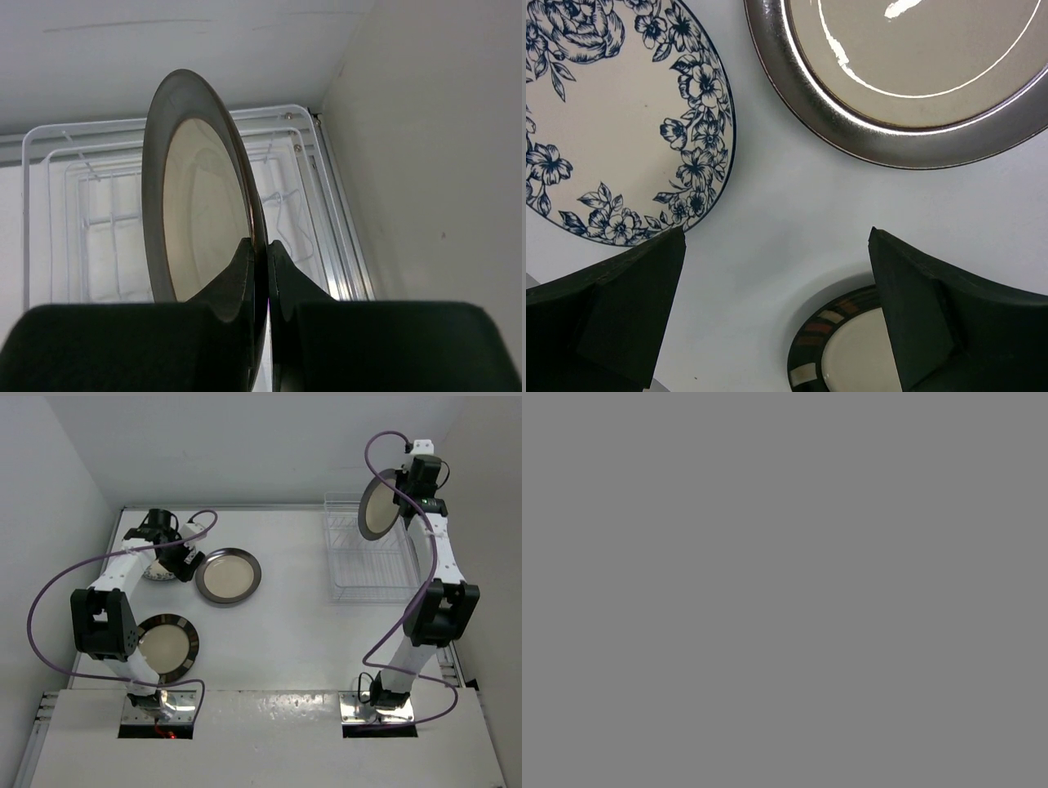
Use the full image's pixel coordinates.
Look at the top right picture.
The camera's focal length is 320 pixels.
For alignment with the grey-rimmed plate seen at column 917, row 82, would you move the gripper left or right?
Looks like right.

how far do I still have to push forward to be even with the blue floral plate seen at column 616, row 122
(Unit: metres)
0.123 m from the fingertips.

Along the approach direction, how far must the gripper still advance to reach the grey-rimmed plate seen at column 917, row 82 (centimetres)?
About 11.9 cm.

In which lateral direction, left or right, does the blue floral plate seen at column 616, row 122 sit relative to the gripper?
Left, I think.

